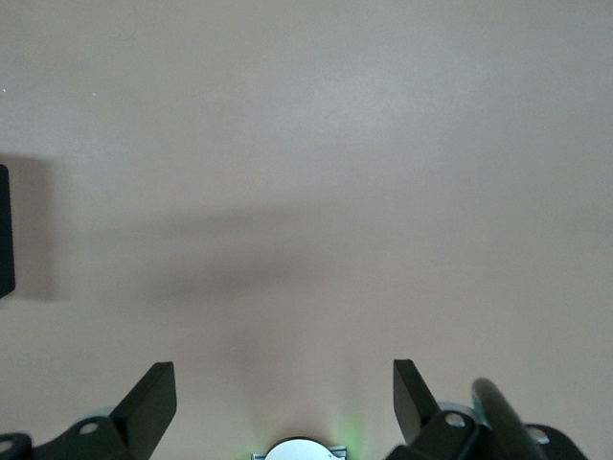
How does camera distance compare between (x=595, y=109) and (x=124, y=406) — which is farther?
(x=595, y=109)

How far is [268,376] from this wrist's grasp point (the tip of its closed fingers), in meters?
0.567

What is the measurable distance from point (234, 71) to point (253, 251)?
0.951 ft

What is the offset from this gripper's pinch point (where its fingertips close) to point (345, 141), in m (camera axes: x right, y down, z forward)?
(0.069, -0.204, 0.430)

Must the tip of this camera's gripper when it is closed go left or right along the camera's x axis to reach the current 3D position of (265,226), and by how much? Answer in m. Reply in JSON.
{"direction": "left", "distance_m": 0.062}

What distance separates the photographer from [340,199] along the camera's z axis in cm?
61.4

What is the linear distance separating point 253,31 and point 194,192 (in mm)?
266

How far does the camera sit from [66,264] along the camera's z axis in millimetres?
642

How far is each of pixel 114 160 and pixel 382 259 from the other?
47.5cm

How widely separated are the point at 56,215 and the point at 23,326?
0.225 meters

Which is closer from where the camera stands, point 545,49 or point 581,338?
point 545,49

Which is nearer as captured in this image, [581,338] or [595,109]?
[595,109]

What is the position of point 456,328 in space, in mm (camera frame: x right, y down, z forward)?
(265, 174, 662)

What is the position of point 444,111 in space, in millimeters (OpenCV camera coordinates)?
(214, -189, 582)

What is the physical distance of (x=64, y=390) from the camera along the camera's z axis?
69.6cm

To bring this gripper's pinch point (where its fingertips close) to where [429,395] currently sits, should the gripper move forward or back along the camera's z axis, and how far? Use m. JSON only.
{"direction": "back", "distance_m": 0.045}

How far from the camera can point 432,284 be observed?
64.5 centimetres

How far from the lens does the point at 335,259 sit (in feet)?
2.088

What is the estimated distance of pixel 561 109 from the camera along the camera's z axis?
1.901 feet

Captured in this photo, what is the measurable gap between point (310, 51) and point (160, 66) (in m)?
0.234

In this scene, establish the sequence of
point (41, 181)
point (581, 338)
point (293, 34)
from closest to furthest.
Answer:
point (293, 34) → point (41, 181) → point (581, 338)

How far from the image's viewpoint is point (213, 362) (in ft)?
2.235

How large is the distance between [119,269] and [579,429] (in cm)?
90.9

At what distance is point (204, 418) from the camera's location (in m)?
0.708

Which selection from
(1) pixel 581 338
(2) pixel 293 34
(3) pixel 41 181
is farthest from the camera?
(1) pixel 581 338

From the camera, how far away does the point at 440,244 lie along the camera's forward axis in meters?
0.630

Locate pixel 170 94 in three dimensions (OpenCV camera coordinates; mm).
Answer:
(-217, -216, 580)
